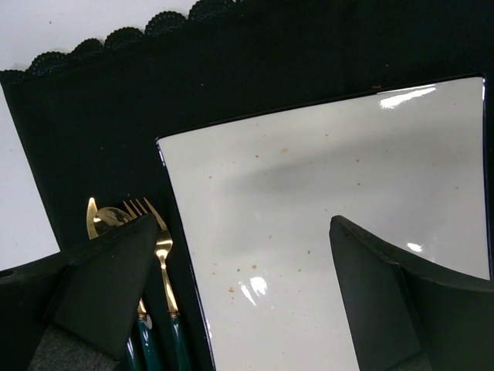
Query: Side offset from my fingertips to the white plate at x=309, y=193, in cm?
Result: right by 4.5 cm
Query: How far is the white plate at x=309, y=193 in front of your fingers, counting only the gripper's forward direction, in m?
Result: 0.053 m
